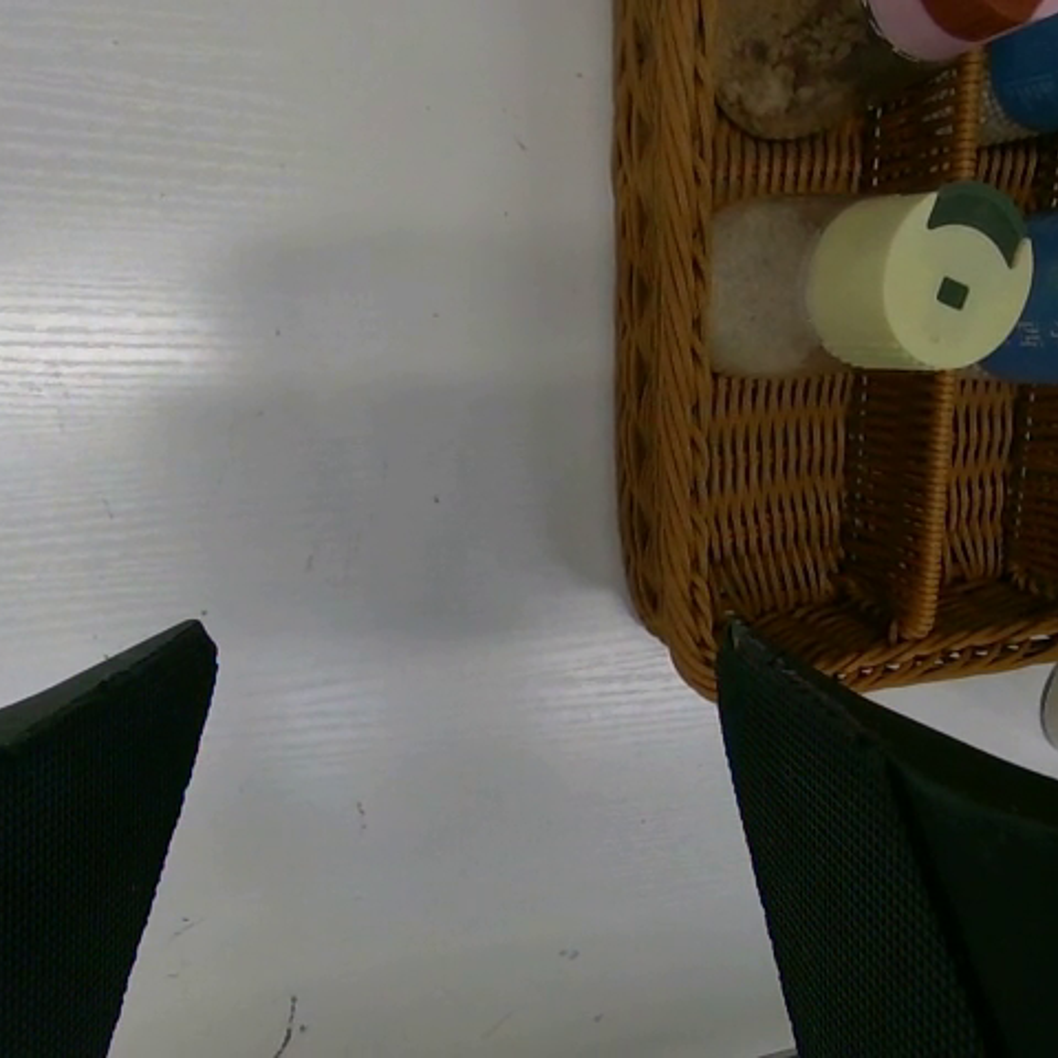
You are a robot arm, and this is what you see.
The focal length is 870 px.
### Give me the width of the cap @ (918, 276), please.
It measures about 56 millimeters.

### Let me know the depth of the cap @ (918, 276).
Estimated at 217 millimeters.

